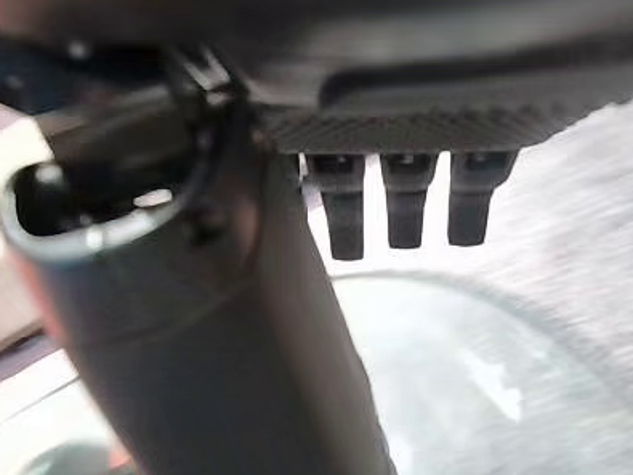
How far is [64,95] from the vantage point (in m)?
0.050

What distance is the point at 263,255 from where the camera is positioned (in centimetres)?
5.0

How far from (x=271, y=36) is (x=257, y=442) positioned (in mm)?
44

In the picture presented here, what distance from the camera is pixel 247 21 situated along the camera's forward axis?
0.149ft

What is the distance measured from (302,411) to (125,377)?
2.0 centimetres

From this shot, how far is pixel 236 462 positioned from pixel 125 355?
0.065 ft

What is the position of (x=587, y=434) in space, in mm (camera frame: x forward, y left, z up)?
(164, -101, -73)

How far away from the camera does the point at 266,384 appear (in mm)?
54

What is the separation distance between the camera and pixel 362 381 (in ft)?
0.228

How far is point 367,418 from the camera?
70mm

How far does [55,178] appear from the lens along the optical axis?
0.180 feet

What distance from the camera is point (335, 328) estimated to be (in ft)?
0.203

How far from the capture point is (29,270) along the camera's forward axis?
0.157 feet

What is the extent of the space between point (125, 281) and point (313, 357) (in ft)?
0.074

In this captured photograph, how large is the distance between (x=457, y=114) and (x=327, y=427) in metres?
0.042

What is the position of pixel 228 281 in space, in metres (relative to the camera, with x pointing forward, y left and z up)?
(0.049, 0.009, -0.005)

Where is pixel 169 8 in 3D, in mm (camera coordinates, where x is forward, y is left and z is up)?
(45, 13, 20)

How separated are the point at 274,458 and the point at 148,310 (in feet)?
0.084
